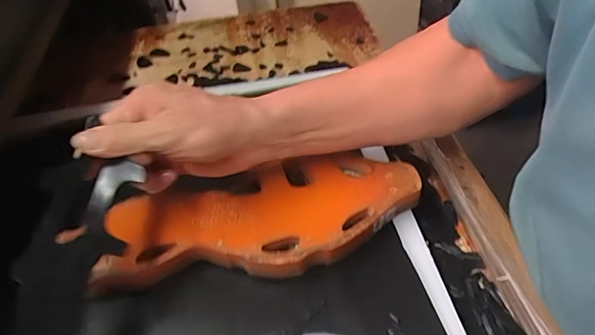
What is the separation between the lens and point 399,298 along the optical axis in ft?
1.073

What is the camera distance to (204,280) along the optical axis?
356 millimetres

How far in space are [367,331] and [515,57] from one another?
0.229m

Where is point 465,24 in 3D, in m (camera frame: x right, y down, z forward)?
(0.135, -0.115, 0.357)

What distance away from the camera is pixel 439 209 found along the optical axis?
17.11 inches

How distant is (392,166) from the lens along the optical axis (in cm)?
39.5

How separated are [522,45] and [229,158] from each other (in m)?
0.230

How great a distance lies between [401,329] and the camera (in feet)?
1.020

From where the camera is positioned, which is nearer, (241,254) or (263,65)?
(241,254)

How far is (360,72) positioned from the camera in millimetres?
369

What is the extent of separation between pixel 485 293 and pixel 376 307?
0.326 ft

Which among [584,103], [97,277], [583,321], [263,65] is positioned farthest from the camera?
[263,65]

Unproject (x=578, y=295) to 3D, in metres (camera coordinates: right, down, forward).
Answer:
(0.179, 0.082, 0.284)

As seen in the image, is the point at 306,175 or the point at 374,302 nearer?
the point at 374,302

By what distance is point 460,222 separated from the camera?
1.368 ft

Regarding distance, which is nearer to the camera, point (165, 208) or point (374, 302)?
point (374, 302)

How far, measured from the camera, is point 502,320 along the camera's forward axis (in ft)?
1.105

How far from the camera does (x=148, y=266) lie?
33.8 centimetres

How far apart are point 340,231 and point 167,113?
0.157 metres

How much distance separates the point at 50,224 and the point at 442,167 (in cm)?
34.9

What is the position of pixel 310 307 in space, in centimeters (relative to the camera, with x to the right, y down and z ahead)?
(1.0, 10.3, 32.9)

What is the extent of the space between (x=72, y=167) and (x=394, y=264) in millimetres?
247

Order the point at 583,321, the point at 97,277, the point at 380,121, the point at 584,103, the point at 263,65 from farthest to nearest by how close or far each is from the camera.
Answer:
the point at 263,65 > the point at 380,121 > the point at 97,277 > the point at 583,321 > the point at 584,103
